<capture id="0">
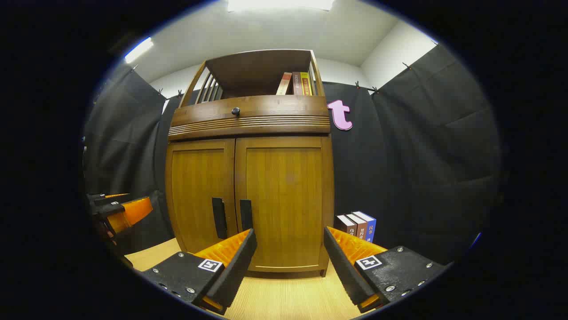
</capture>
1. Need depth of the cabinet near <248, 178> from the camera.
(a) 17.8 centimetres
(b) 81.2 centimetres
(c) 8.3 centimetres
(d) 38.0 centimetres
d
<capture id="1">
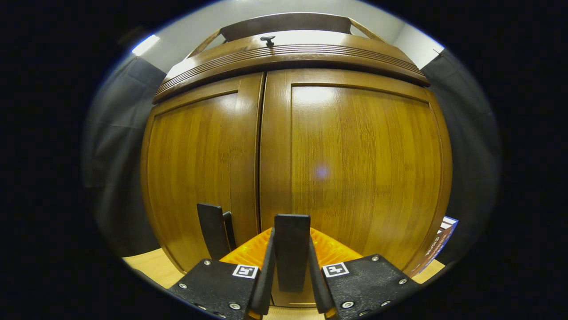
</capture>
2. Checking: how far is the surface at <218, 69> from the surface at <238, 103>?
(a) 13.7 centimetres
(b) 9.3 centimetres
b
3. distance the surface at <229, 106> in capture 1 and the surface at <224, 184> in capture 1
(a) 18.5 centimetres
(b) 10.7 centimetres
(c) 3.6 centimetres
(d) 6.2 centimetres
b
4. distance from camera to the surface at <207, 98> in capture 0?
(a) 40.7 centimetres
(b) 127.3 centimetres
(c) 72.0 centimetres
c
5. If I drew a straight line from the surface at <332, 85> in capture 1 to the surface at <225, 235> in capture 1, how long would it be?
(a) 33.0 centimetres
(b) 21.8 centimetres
b
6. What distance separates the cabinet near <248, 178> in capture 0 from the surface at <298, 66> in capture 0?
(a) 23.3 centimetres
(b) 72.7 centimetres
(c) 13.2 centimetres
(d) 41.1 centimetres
b
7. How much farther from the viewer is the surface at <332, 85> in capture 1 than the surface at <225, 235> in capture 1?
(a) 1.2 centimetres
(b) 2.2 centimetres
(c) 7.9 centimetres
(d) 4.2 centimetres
b
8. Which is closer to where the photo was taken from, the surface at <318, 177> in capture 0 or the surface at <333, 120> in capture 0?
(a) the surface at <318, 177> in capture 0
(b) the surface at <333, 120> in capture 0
a
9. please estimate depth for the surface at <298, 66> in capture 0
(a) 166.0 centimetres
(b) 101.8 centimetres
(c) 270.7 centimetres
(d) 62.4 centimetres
d
